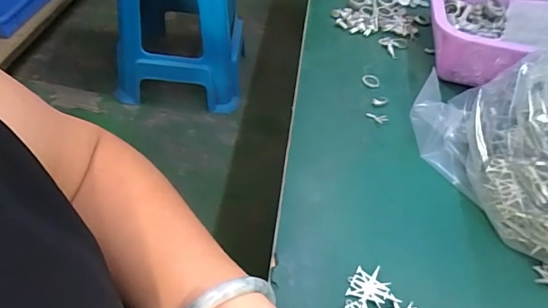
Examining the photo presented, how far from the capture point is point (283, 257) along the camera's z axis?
1.181 feet

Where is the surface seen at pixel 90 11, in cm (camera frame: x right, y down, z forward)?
(-71.6, -55.6, 172.2)

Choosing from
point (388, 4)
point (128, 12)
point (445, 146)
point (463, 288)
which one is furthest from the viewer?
point (128, 12)

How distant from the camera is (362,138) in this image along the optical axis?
46.5 centimetres

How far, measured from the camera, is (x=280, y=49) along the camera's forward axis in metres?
1.664

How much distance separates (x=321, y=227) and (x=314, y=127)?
0.123 meters

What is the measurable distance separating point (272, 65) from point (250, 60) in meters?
0.122

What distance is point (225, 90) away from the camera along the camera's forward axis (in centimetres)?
145.6

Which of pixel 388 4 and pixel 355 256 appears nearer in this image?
pixel 355 256

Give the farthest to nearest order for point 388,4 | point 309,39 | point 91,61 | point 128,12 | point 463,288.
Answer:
point 91,61 → point 128,12 → point 388,4 → point 309,39 → point 463,288

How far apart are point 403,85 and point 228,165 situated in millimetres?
881

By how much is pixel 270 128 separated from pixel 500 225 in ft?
3.381

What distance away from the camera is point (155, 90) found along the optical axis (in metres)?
1.428

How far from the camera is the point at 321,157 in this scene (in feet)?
1.449

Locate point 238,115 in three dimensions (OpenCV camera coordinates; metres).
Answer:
(-0.120, -0.128, 1.473)

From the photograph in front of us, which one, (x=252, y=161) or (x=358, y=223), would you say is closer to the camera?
(x=358, y=223)

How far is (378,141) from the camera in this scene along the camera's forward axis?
1.531 ft

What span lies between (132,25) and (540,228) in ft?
3.988

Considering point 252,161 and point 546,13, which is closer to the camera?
point 546,13

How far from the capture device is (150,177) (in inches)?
12.47

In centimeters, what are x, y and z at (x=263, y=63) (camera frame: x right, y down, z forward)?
(-4.0, -34.1, 167.7)

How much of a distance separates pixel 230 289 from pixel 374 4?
506mm

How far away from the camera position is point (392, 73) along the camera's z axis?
1.752 ft
